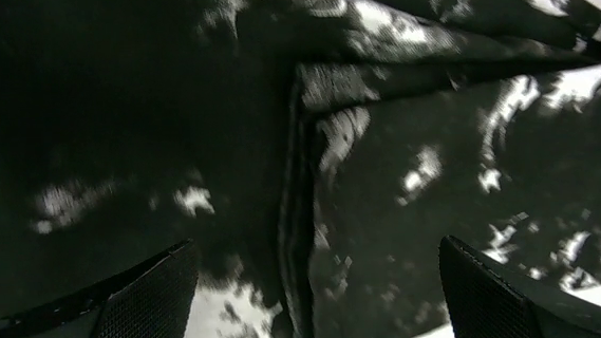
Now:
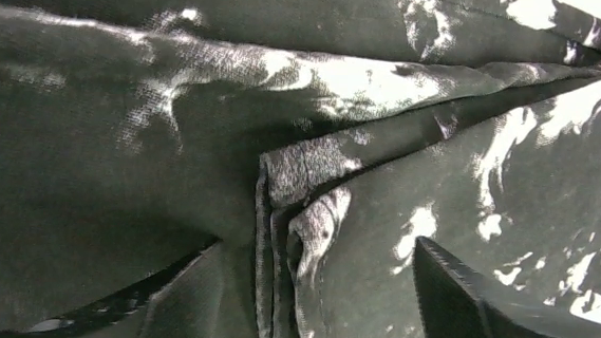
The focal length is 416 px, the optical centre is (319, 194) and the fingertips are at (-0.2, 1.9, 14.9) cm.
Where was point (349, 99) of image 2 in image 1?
[375, 37]
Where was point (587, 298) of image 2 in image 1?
[579, 275]
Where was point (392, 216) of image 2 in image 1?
[402, 147]
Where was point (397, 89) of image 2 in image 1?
[416, 33]
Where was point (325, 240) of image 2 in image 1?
[344, 143]
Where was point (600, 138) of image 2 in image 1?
[599, 121]
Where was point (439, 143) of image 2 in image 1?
[450, 91]
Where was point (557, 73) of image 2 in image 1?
[562, 54]
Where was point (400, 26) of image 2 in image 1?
out of view
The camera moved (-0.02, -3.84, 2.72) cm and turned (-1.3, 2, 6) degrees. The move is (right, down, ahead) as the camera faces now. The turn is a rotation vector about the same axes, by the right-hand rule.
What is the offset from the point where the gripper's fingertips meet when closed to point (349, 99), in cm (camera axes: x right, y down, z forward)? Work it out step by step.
In image 1: (375, 37)
Lens distortion: small
With the camera's turn undone = (375, 37) rotated by (1.3, -2, -6) degrees = (343, 22)
Shift in y = 22 - 99 = -77 px
Pixels from centre = 22 - 194 = -172 px
Depth = (focal length · move down - pixels from centre · move ahead) / shift = (416 · (-3.84) - (-172) · 2.72) / (-77) = (-1597.44 - (-467.84)) / (-77) = -1129.6 / (-77) = 14.7 cm
Right of the camera = (x - centre x) · depth / focal length = (349 - 319) · 14.7 / 416 = 1.1 cm
Down from the camera = (y - centre y) · depth / focal length = (99 - 194) · 14.7 / 416 = -3.4 cm
Offset = (right, down, depth) - fingertips = (1.1, -3.4, 14.7) - (-0.2, 1.9, 14.9) = (1.3, -5.3, -0.2) cm
Between the fingers? no
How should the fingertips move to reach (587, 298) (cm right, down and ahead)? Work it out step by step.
In image 1: (579, 275)
Lens distortion: small
With the camera's turn undone = (579, 275) rotated by (1.3, -2, -6) degrees = (565, 238)
Shift in y = 238 - 298 = -60 px
Pixels from centre = 238 - 194 = 44 px
Depth = (focal length · move down - pixels from centre · move ahead) / shift = (416 · (-3.84) - 44 · 2.72) / (-60) = (-1597.44 - 119.68) / (-60) = -1717.12 / (-60) = 28.6 cm
Right of the camera ≈ 18.7 cm
Down from the camera ≈ 7.2 cm
Offset = (right, down, depth) - fingertips = (18.7, 7.2, 28.6) - (-0.2, 1.9, 14.9) = (18.9, 5.3, 13.7) cm
Between the fingers? no
